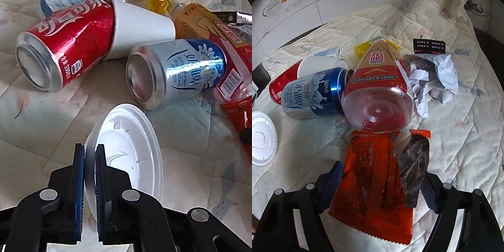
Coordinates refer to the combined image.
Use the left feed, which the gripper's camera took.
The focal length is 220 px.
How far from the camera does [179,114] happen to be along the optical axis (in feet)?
0.81

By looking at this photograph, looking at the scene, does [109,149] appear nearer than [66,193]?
No

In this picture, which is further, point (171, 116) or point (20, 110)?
point (171, 116)

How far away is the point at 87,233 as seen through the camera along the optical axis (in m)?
0.16

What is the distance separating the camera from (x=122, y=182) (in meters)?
0.09

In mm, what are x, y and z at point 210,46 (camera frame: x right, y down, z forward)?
(98, -84, 227)

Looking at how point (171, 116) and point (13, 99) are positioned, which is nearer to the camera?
point (13, 99)

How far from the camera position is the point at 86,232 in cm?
16.0

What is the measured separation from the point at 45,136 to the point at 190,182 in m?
0.14

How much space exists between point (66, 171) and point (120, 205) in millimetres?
32

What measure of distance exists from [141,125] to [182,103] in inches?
4.66

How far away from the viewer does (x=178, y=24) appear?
29.2cm

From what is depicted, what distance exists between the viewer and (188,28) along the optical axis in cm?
27.8

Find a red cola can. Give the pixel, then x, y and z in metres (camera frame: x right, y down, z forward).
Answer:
[67, 47], at (-0.048, -0.066, 0.174)

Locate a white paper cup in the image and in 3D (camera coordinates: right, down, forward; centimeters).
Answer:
[139, 29], at (1.7, -10.4, 22.7)

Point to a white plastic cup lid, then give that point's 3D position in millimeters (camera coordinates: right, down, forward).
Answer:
(130, 148), at (3, 15, 151)

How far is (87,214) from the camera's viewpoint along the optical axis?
16.7 cm

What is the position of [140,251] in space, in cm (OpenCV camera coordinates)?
(0.6, 4.0, 6.4)

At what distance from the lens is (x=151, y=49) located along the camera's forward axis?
19.4 centimetres

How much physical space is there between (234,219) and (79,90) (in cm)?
21.4
